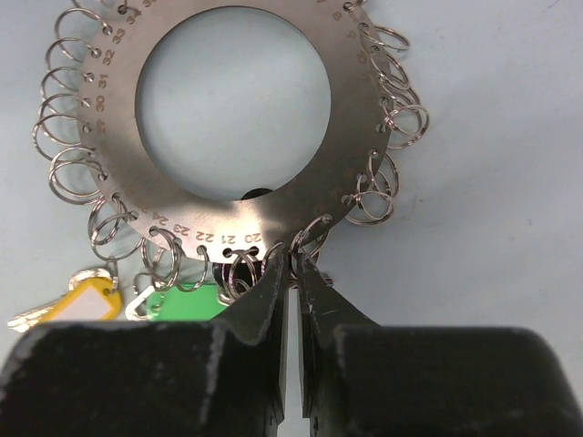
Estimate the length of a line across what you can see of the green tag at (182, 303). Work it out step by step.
Real size: about 3.3 cm
Edge pixels: (146, 305), (217, 302)
Size in pixels = sqrt((217 - 146)^2 + (305 - 302)^2) = 71 px
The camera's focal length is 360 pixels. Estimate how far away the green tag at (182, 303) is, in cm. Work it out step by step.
Depth = focal length * real size / size in pixels = 360 * 3.3 / 71 = 16.7 cm
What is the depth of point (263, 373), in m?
0.049
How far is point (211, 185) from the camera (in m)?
0.170
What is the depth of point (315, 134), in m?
0.169
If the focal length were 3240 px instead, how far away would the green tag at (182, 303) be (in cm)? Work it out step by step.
Depth = focal length * real size / size in pixels = 3240 * 3.3 / 71 = 150.6 cm
